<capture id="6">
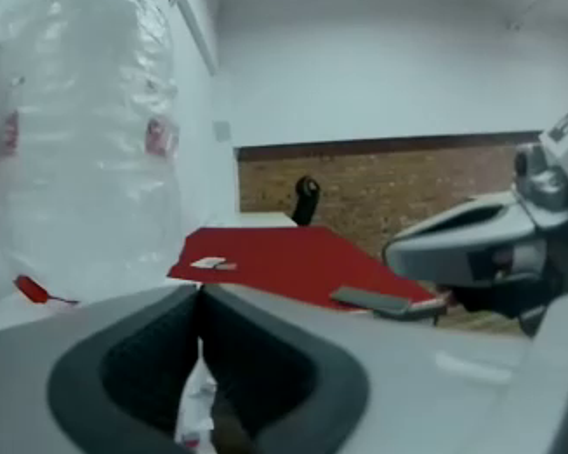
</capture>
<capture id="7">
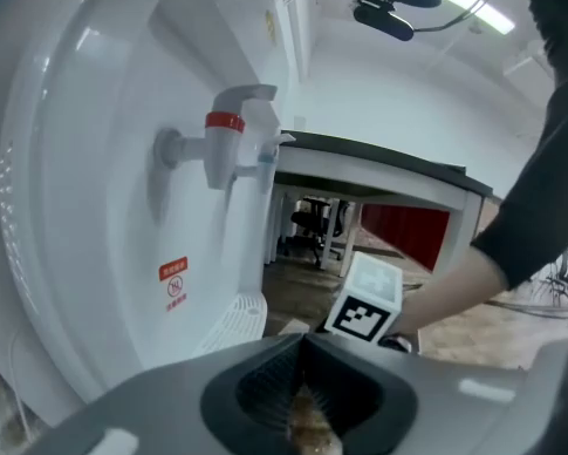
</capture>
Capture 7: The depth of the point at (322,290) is 1.15 metres.
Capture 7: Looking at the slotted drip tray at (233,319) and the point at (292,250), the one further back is the point at (292,250).
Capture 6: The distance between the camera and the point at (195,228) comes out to 1.49 metres.
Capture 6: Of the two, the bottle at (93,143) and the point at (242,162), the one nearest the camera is the bottle at (93,143).
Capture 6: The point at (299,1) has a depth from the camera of 1.99 metres.
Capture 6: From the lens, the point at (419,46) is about 2.20 metres away.
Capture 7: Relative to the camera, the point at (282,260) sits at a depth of 1.58 metres.
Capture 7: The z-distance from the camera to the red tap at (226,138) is 0.10 metres.
